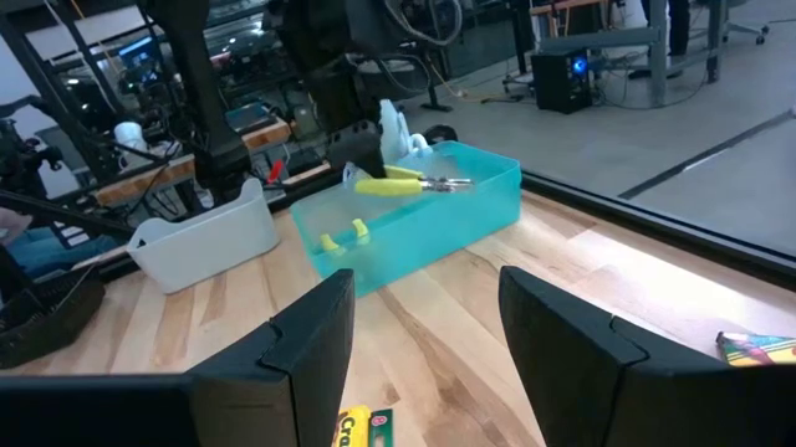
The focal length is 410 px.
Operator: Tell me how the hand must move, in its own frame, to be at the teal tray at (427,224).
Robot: Right by 2.2 centimetres, down by 9.5 centimetres, forward by 29.9 centimetres.
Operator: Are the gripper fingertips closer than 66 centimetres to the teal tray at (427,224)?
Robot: Yep.
